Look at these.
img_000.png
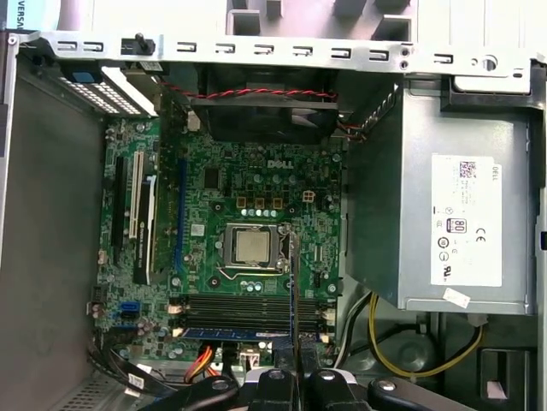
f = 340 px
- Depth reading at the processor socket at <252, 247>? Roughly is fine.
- around 34 centimetres
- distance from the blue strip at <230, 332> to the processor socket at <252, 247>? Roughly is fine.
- around 8 centimetres
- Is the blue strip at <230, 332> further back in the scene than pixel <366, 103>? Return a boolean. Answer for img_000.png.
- true
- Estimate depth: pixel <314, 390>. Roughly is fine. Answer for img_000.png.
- around 10 centimetres
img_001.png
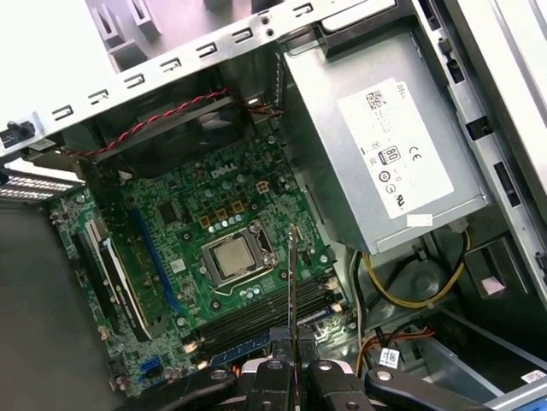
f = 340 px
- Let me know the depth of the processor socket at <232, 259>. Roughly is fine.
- around 34 centimetres
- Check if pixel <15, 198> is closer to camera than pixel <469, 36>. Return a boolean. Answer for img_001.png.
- false
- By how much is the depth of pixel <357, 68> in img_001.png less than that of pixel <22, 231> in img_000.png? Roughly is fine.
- 4 centimetres
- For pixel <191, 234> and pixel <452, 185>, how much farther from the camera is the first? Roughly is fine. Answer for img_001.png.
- around 14 centimetres
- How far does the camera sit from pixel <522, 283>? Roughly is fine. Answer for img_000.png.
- around 20 centimetres
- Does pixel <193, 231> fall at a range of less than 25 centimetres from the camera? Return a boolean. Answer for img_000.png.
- false
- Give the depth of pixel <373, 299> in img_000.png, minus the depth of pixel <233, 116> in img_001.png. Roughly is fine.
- 8 centimetres
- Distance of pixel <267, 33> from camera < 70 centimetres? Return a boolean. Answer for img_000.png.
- true
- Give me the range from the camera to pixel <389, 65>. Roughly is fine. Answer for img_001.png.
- around 21 centimetres
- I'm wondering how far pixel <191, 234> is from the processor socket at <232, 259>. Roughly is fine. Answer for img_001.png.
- around 5 centimetres
